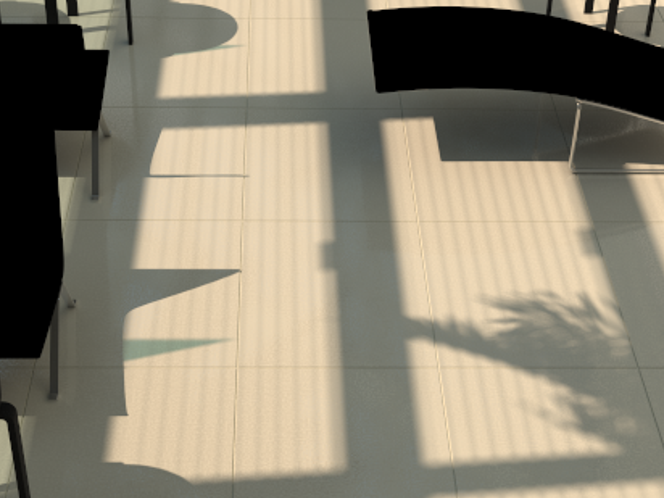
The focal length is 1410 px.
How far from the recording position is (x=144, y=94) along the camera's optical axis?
7.72m

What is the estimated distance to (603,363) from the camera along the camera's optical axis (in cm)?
577

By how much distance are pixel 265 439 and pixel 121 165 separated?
87.5 inches

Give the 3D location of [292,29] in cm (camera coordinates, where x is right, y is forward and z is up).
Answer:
(-23, 845, 126)

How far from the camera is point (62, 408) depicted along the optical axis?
5.45 meters

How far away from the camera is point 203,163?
7.10m

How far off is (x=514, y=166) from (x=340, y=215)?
1001 millimetres

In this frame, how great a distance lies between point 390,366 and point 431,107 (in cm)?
231

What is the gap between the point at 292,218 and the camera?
21.9 feet

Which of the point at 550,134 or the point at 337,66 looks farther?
the point at 337,66

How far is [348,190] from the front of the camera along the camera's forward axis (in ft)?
22.7

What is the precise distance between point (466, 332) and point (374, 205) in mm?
1086

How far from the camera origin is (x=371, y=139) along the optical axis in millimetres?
7348

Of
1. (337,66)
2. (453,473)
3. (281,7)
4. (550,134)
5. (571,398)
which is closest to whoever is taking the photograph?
(453,473)

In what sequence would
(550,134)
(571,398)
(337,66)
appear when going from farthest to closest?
(337,66)
(550,134)
(571,398)

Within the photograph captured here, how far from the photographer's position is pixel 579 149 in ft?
24.0

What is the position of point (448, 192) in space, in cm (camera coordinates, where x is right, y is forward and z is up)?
(57, 691, 26)

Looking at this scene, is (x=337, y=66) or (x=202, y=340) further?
(x=337, y=66)

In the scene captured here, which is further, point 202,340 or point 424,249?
point 424,249

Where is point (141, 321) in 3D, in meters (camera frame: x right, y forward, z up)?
(-0.81, 5.95, -0.31)

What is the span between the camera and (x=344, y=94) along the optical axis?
777 centimetres

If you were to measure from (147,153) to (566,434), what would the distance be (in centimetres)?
281

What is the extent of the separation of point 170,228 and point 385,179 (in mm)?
1124
